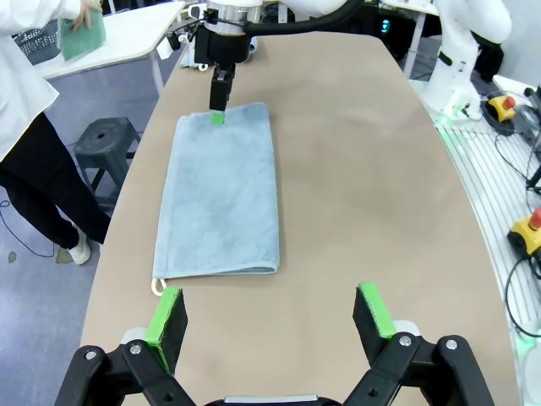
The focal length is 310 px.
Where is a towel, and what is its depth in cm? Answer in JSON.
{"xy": [218, 215], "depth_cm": 44.5}
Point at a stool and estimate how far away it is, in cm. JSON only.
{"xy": [102, 147], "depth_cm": 123.1}
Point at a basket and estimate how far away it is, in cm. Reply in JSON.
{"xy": [38, 46], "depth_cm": 86.1}
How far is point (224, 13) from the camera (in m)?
0.39
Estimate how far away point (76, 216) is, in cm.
103.7
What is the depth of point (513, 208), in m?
0.62
